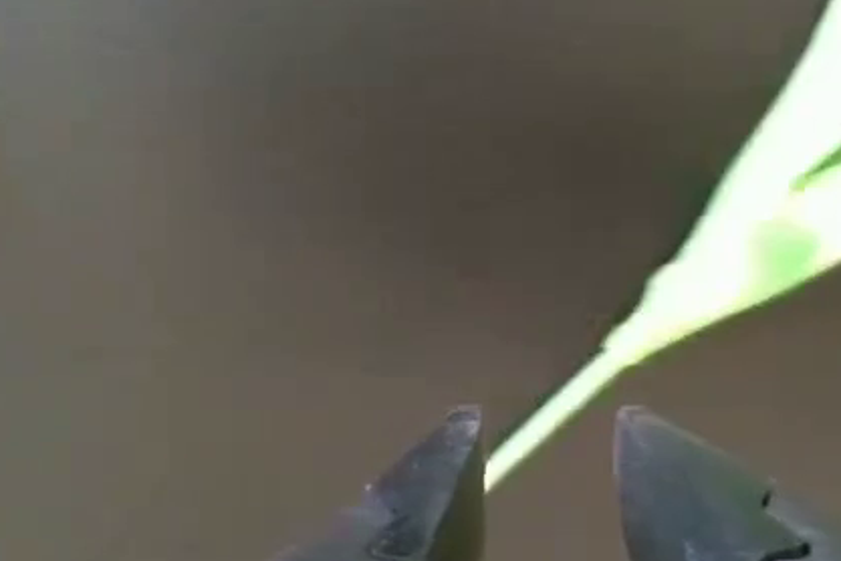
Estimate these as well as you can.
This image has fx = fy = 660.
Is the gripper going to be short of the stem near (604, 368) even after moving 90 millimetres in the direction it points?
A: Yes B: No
B: No
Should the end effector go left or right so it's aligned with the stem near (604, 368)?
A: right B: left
A: right
